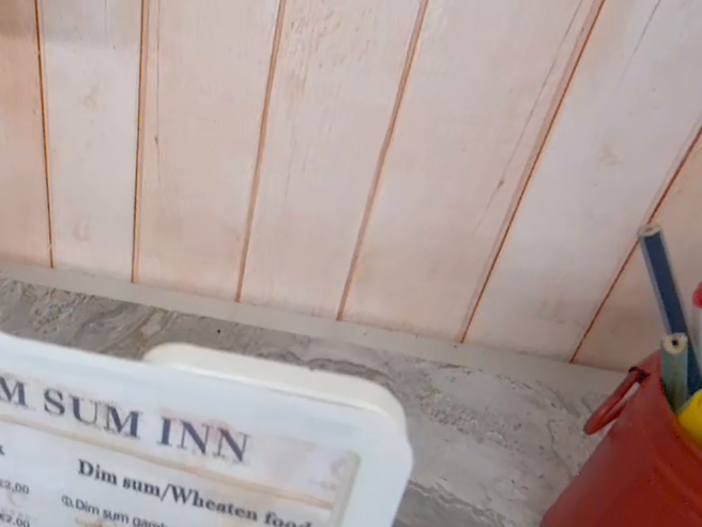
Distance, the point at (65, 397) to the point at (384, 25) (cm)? 31
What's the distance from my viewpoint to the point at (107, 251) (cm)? 50
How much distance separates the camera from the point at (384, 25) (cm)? 43
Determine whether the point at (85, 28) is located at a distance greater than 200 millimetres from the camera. yes
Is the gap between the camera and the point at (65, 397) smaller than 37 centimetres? yes
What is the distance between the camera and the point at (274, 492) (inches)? 7
